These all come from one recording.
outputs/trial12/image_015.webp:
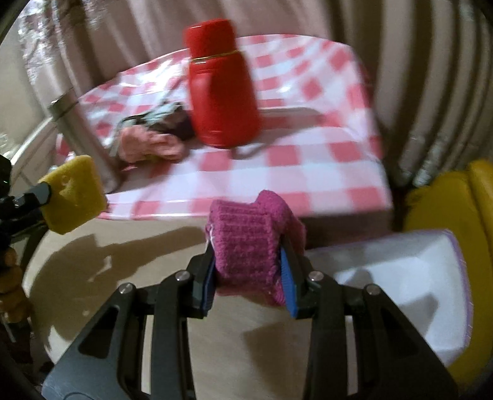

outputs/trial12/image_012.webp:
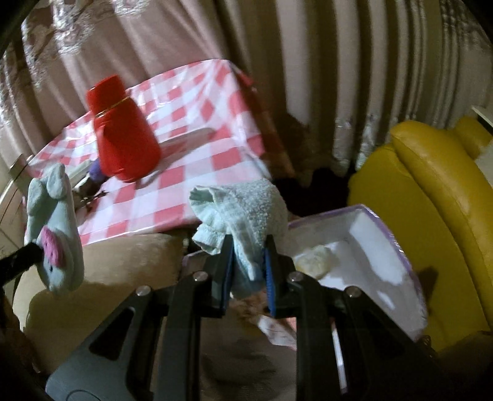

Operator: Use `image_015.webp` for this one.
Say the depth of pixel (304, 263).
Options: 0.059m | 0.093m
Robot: 0.093m
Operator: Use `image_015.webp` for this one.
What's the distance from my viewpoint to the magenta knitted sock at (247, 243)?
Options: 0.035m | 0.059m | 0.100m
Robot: 0.100m
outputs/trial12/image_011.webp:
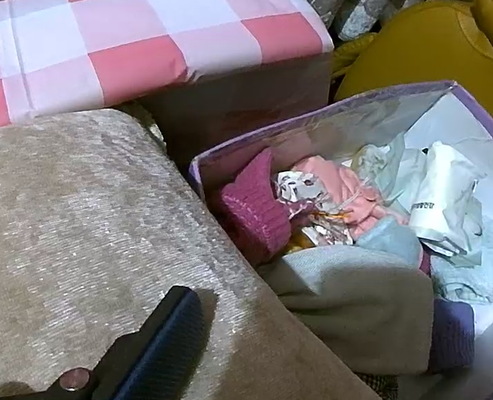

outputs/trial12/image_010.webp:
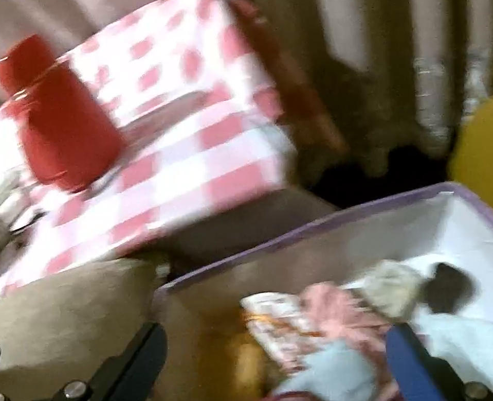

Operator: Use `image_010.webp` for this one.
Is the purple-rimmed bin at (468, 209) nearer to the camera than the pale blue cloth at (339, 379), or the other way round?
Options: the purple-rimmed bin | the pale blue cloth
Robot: the pale blue cloth
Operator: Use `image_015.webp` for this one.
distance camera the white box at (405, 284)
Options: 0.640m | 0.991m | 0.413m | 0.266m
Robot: 0.266m
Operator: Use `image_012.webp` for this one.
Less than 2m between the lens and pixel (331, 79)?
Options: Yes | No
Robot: Yes
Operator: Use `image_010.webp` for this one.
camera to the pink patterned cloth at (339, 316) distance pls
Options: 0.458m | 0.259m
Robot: 0.259m
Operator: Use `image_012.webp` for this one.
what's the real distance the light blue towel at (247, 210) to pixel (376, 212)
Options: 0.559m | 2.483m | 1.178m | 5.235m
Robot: 0.559m
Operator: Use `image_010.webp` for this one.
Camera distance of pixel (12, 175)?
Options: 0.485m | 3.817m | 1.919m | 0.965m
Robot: 0.485m
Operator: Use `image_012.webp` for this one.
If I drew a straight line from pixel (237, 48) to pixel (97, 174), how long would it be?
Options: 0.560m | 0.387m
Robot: 0.560m
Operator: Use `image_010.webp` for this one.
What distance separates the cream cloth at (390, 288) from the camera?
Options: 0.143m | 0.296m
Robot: 0.296m
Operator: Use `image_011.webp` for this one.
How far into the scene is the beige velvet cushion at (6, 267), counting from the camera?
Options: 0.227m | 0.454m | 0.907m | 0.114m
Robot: 0.114m
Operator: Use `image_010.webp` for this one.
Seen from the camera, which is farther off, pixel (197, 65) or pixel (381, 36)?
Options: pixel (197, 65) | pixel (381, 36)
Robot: pixel (381, 36)
